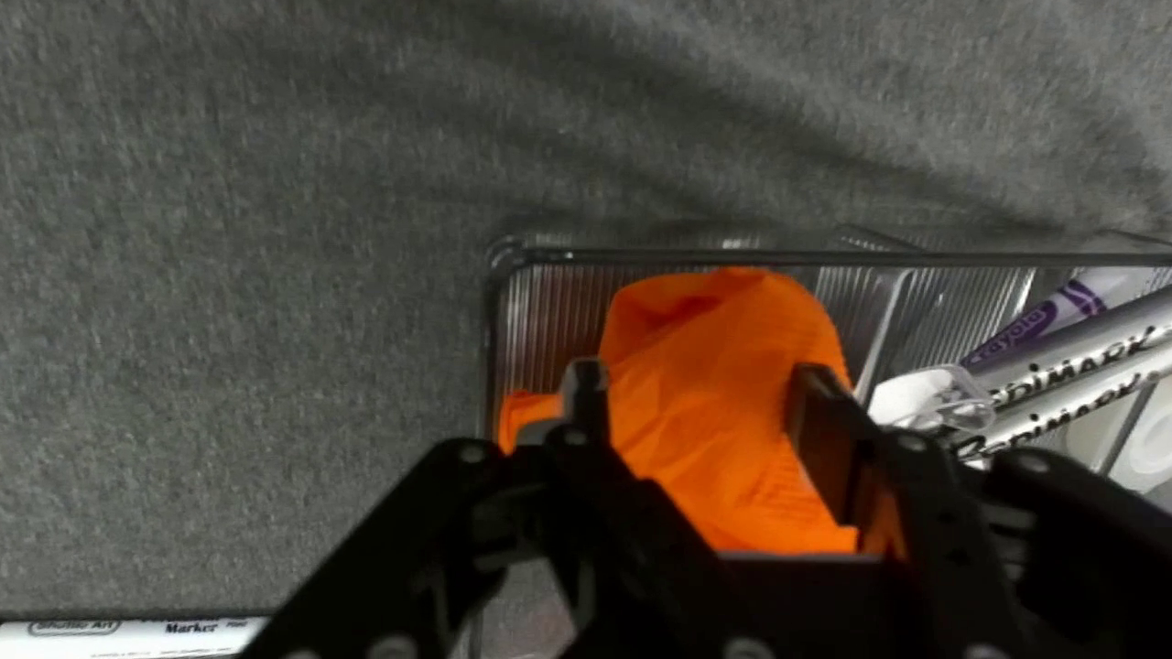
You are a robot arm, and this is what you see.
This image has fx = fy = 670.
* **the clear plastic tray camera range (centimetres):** 23.6
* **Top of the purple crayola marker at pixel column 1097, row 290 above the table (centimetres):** 4.6
